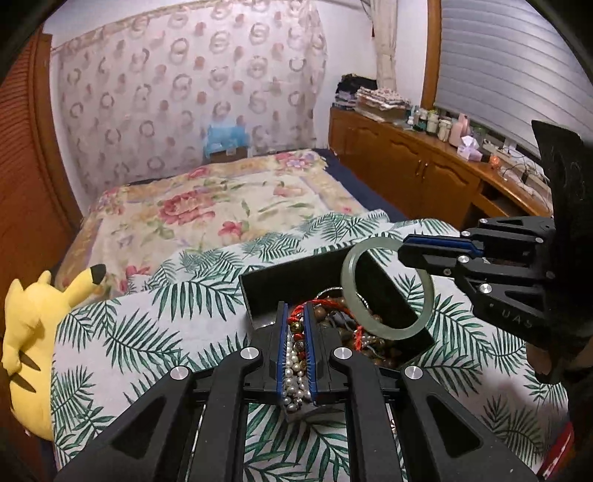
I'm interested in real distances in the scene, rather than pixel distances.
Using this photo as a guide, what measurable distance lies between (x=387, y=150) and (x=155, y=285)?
1580mm

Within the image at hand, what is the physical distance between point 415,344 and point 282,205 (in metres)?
0.805

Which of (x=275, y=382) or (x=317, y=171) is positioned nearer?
(x=275, y=382)

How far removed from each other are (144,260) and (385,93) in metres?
1.867

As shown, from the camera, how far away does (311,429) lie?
14.9 centimetres

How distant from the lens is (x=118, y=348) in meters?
0.180

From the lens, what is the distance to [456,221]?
1058 millimetres

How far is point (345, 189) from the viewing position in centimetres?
104.3

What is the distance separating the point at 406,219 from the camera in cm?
88.3

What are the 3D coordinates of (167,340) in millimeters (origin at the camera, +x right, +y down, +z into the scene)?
(-136, 92, 200)

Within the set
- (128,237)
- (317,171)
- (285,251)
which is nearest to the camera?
(285,251)

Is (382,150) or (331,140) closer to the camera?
(382,150)

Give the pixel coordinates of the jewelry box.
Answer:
[334, 293]

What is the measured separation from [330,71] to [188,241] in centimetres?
193.5

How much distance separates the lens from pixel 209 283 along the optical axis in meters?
0.256

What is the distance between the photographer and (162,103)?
1.261 metres

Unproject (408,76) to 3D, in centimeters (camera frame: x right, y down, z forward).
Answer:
(94.3, -147.5, 131.5)

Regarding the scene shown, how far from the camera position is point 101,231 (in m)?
0.717
